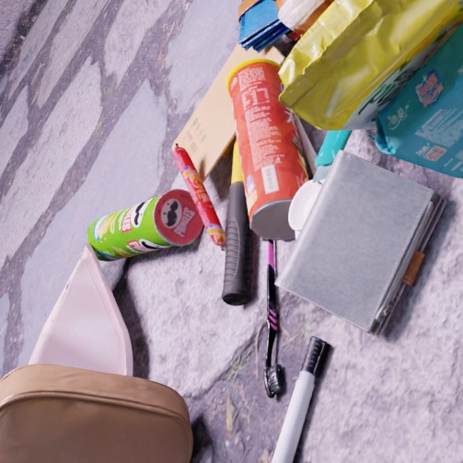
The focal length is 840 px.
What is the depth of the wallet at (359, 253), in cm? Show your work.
Opposite edges: (394, 172), (327, 311)
True span across the view ≈ 13.0 cm
Span in pixels = √((394 - 327)² + (311 - 172)²) = 154 px
Distance from the camera = focal length · true span / span in pixels = 840 · 13.0 / 154 = 70.9 cm
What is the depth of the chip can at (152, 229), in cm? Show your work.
Opposite edges: (92, 250), (197, 209)
True span across the view ≈ 15.2 cm
Span in pixels = √((197 - 92)² + (250 - 209)²) = 113 px
Distance from the camera = focal length · true span / span in pixels = 840 · 15.2 / 113 = 113.0 cm
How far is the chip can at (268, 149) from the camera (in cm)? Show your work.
Opposite edges: (255, 58), (286, 241)
True span across the view ≈ 20.0 cm
Span in pixels = √((286 - 255)² + (241 - 58)²) = 186 px
Distance from the camera = focal length · true span / span in pixels = 840 · 20.0 / 186 = 90.3 cm
